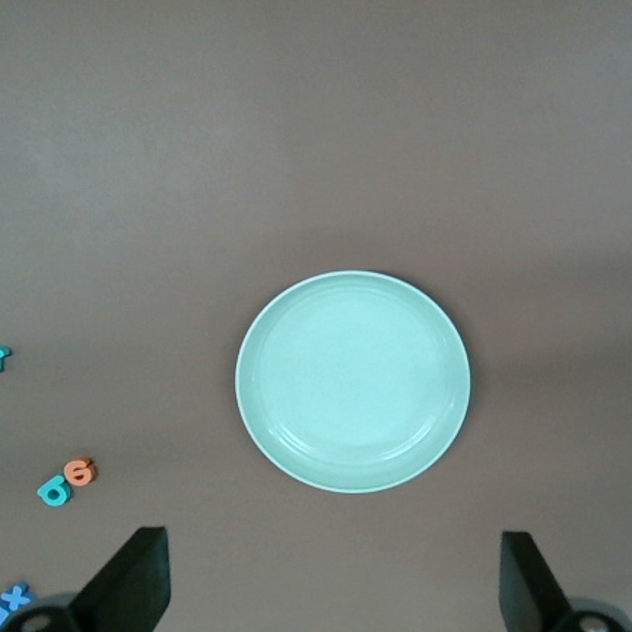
From this vantage point, how far off is the blue plate at pixel [352, 383] (cm)? Digits only. Answer: 50.0
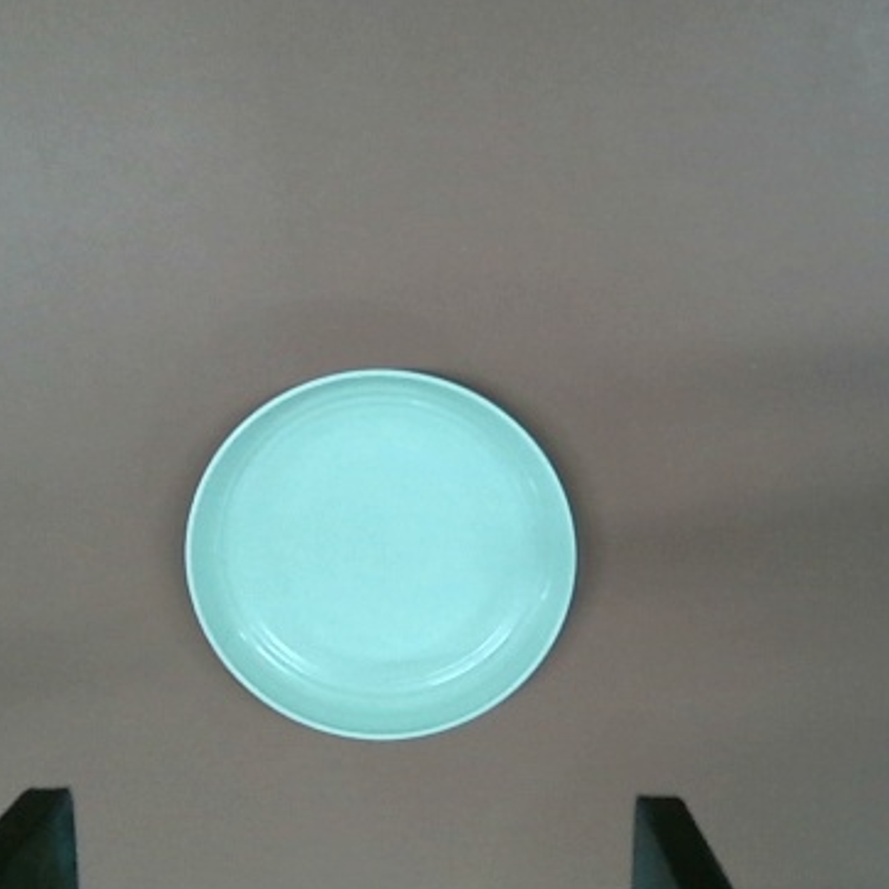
From this vantage point, how far off is the blue plate at pixel [384, 558] (cm)? Digits only. Answer: 50.6
